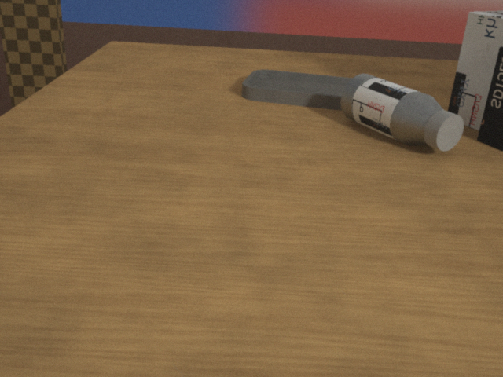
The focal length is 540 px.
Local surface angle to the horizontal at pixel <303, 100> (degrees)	90
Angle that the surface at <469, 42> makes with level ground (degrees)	90
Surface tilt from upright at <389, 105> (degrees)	28
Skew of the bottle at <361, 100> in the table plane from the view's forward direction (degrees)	32
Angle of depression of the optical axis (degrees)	26
